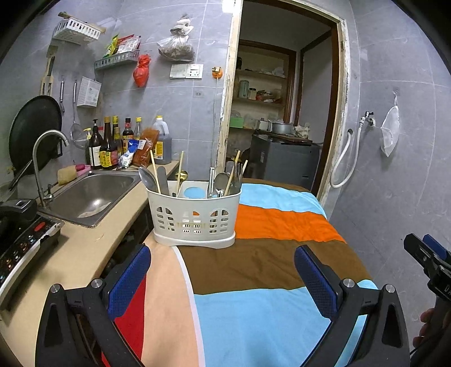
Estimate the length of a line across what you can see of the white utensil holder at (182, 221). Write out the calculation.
Real size ≈ 17.5 cm
Opposite edges: (151, 211), (236, 216)
Size in pixels = √((236 − 151)² + (216 − 211)²) = 85 px
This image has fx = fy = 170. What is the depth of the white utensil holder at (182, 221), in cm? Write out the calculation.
Distance from the camera = focal length × real size ÷ size in pixels = 170 × 17.5 ÷ 85 = 35.0 cm
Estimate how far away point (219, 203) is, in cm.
31.9
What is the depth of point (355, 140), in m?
0.827
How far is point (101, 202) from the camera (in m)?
0.702
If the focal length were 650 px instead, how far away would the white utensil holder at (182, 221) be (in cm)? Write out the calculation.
Distance from the camera = focal length × real size ÷ size in pixels = 650 × 17.5 ÷ 85 = 133.8 cm
